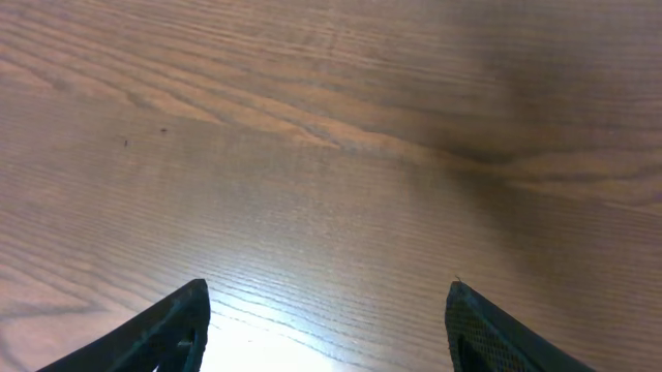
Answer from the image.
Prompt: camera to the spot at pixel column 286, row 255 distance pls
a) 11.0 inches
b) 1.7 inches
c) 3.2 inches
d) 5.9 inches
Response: a

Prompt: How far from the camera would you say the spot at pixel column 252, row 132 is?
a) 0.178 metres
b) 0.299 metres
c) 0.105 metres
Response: b

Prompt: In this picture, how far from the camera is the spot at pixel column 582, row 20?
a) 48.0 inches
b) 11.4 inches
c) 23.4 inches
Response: b

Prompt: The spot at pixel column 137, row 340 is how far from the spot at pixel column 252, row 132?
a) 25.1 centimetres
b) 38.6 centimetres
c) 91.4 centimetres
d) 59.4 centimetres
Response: a

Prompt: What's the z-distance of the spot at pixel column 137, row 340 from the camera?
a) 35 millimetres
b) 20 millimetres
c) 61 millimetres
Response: c

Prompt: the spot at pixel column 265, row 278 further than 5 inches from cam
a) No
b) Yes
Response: b

